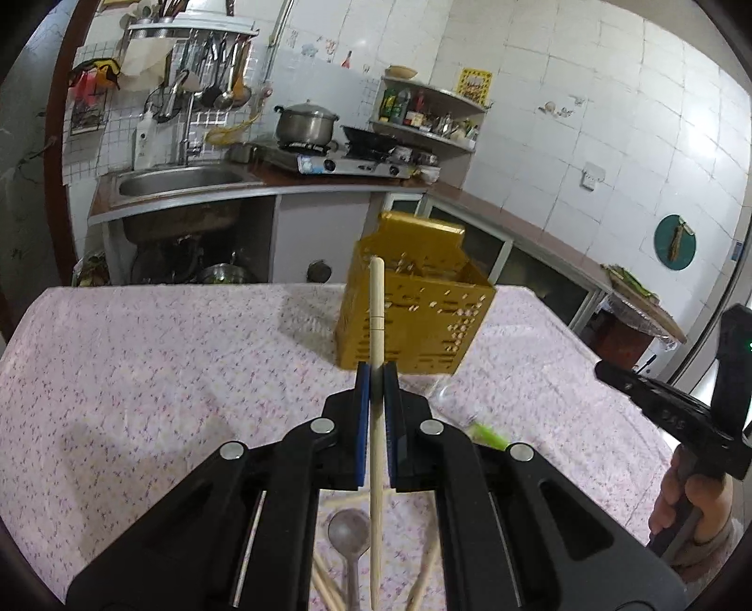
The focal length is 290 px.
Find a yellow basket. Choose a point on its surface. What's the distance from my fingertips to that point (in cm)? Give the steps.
Where the fingertips would meet: at (374, 375), depth ≈ 13.1 cm
Yellow basket: at (423, 325), depth ≈ 30.8 cm
Ahead = object depth − fingertip depth = 30.8 − 13.1 = 17.7 cm
Right of the fingertips ≈ 5.2 cm
Down from the fingertips ≈ -0.7 cm
Distance = √(ahead² + right² + down²) = √(17.7² + 5.2² + (-0.7)²) = 18.5 cm
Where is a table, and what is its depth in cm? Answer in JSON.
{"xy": [140, 376], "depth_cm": 22.4}
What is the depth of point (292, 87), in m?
1.16
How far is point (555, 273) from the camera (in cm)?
121.9
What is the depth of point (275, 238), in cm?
99.4
